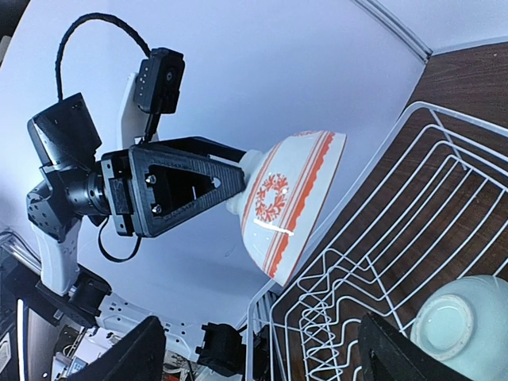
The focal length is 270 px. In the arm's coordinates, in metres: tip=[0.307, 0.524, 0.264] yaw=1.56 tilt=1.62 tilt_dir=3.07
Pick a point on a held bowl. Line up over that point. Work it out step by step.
Held bowl: pixel (290, 199)
Where the gripper would land: below the picture
Error right in the picture ≈ 0.033 m
Error up in the picture ≈ 0.060 m
Picture right, in the arm's axes = (cos(yaw), sin(yaw)) = (cos(1.56), sin(1.56)) = (0.011, 1.000)
Picture up, in the arm's axes = (-sin(yaw), cos(yaw)) = (-1.000, 0.011)
Move = error right · picture right + error up · picture up = 0.033 · (0.011, 1.000) + 0.060 · (-1.000, 0.011) = (-0.060, 0.034) m
Goal = tip + move = (0.307, 0.524) + (-0.060, 0.034) = (0.247, 0.558) m
Distance to move = √((-0.060)² + 0.034²) = 0.069 m
Already lined up (within 0.02 m)? 0.069 ≥ 0.02, so no
